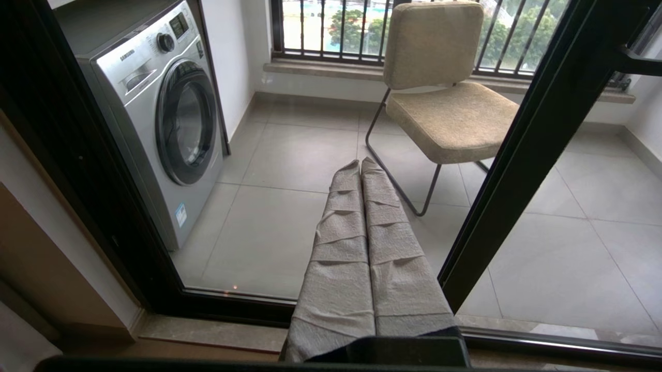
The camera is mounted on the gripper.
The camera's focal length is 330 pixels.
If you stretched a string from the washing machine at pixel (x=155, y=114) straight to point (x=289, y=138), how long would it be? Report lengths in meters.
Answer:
0.95 m
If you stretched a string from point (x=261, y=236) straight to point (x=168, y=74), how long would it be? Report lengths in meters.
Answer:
0.74 m
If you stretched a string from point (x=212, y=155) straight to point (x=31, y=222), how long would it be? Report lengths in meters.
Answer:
0.82 m
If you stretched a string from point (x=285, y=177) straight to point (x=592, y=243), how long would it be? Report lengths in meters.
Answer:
1.49 m
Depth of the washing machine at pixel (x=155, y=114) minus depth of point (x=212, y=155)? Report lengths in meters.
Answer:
-0.47 m
